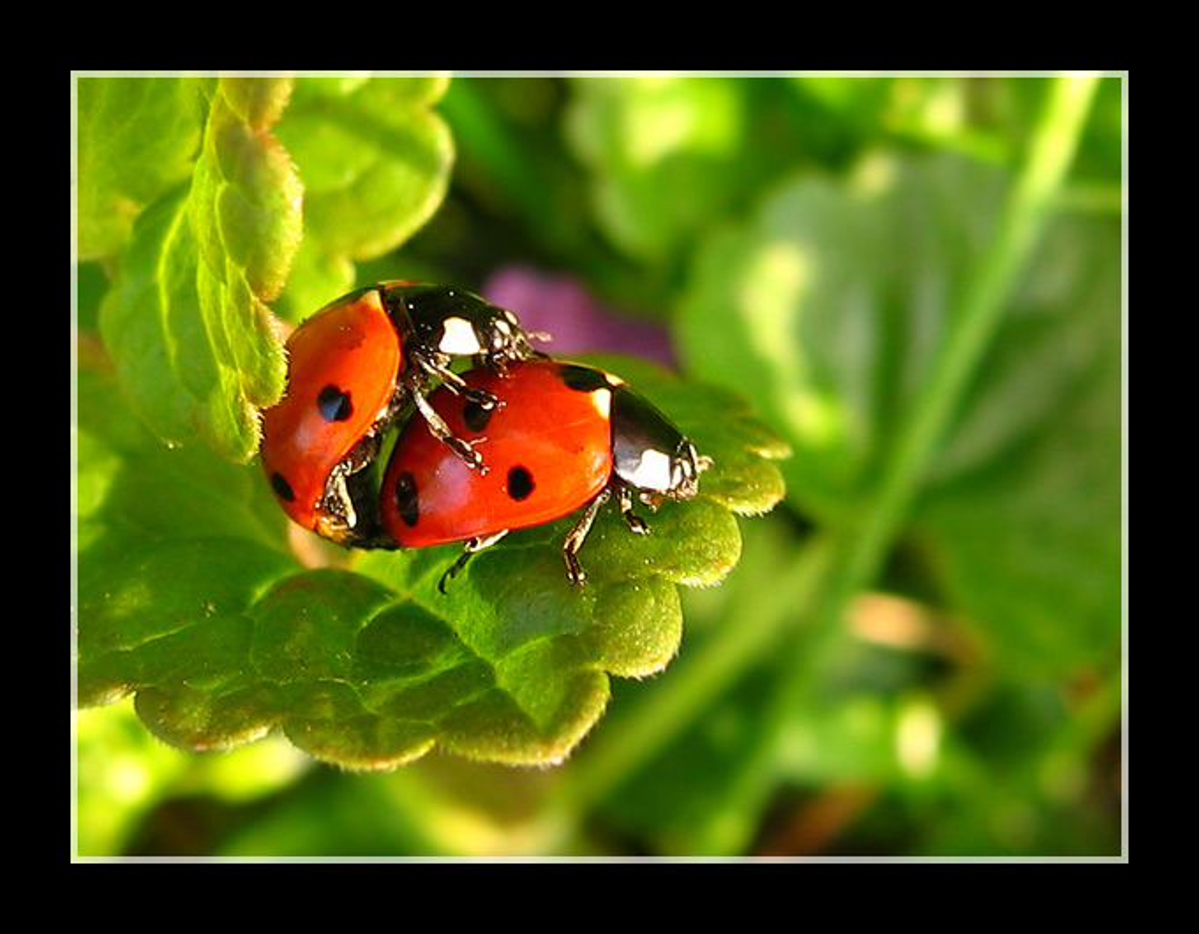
* **the out-of-focus leaf at (875,344) width estimate:** 2.0 cm
* **length (the mating ladybug pair):** 1.1 cm
* **nearer item, the out-of-focus leaf at (875,344) vs the mating ladybug pair:** The mating ladybug pair
* **the mating ladybug pair width across:** 0.7 cm
* **distance between the ladybug at (535,460) and the green leaf at (388,608):** 0.5 cm
